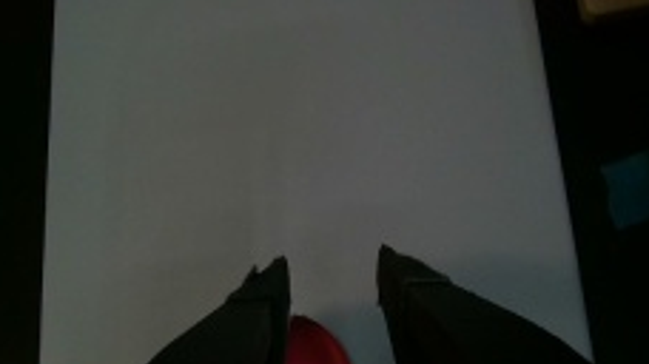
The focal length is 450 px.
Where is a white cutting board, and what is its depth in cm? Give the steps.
Position in the image: (288, 118)
Endpoints: (46, 224), (570, 224)
Span in pixels = 570 - 46 = 524 px
Actual span ≈ 27.5 cm
Distance from the camera = focal length * actual span / span in pixels = 450 * 27.5 / 524 = 23.6 cm
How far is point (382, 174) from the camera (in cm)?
22.8
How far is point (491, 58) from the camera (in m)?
0.230
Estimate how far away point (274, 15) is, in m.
0.250
